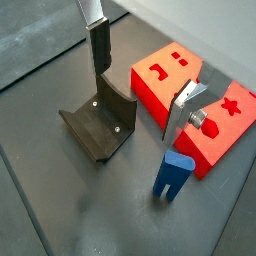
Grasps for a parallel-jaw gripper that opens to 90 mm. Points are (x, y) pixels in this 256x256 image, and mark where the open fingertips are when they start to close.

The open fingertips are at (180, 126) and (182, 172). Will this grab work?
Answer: No

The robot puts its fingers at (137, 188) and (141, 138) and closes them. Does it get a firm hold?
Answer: No

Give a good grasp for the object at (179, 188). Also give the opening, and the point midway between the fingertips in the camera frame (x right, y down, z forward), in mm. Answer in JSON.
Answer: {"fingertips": [[172, 148], [174, 201]], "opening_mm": 61, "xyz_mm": [71, 49, 227]}

